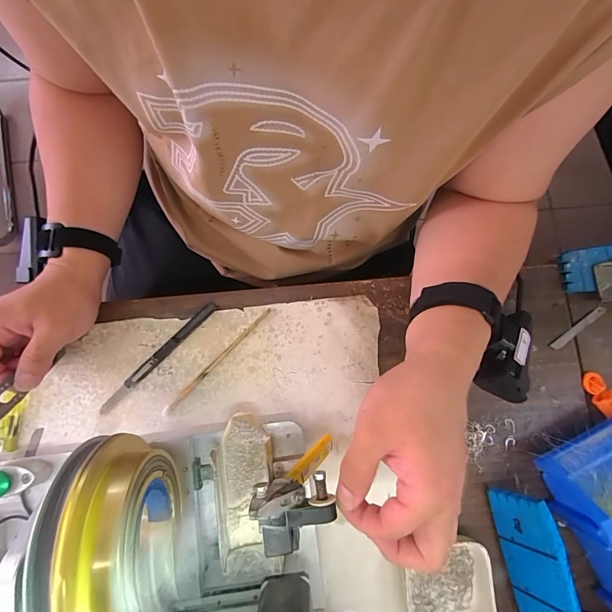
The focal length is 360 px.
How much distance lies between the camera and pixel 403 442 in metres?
0.24

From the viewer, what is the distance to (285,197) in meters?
0.36

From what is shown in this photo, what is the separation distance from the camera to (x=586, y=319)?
1.372ft

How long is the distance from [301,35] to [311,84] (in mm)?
33

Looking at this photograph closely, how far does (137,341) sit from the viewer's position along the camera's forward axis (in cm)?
40.6

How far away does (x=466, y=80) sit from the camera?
0.713 feet

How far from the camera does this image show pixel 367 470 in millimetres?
250

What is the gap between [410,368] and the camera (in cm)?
26.0

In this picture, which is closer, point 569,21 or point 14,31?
point 569,21

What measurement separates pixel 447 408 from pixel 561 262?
296 mm

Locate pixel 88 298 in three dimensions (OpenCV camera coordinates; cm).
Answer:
(-22.2, -0.8, 36.9)

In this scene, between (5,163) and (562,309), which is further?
(5,163)

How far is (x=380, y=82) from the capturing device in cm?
22.9

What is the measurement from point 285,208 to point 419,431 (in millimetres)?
249

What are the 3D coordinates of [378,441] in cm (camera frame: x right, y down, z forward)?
(4.9, 9.2, 24.5)

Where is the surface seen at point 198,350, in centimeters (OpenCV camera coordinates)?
(-12.1, 5.0, 40.6)

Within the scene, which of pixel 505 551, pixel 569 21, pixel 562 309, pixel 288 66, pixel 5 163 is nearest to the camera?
pixel 569 21

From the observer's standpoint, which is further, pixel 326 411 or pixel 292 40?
pixel 326 411

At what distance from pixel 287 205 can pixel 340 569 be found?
0.38m

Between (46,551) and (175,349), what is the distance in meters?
0.23

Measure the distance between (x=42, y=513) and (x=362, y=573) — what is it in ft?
1.01

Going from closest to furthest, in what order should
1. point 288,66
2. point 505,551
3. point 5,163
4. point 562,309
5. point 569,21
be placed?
point 569,21 < point 288,66 < point 505,551 < point 562,309 < point 5,163

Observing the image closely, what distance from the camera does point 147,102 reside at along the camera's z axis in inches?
11.26
